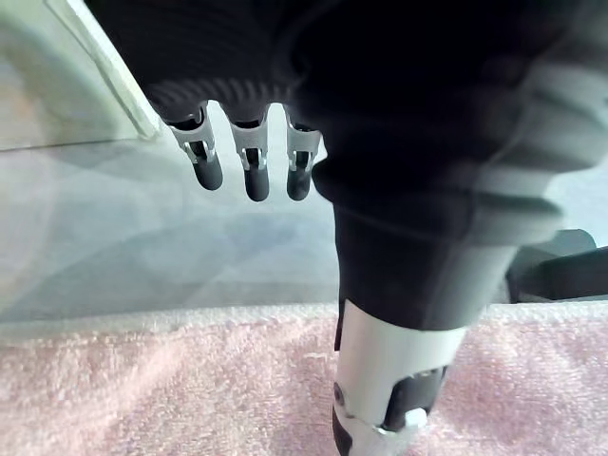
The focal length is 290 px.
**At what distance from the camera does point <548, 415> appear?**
approximately 138 millimetres

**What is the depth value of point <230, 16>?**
approximately 47 millimetres

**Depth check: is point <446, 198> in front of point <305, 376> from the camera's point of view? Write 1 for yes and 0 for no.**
1

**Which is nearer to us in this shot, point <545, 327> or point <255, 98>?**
point <255, 98>

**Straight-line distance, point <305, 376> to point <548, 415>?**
approximately 119 millimetres

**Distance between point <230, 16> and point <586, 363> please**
approximately 210 millimetres

